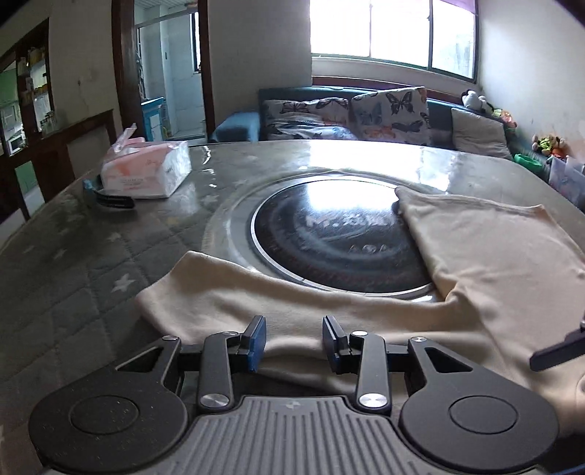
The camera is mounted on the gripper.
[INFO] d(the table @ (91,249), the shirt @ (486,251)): 40.4 centimetres.
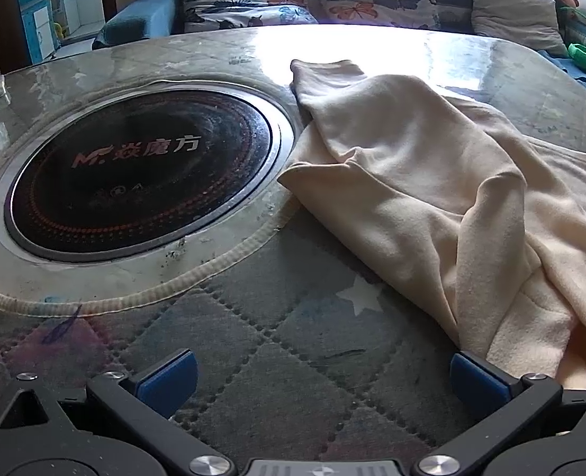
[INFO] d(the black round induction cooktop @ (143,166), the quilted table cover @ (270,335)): 15.6 centimetres.
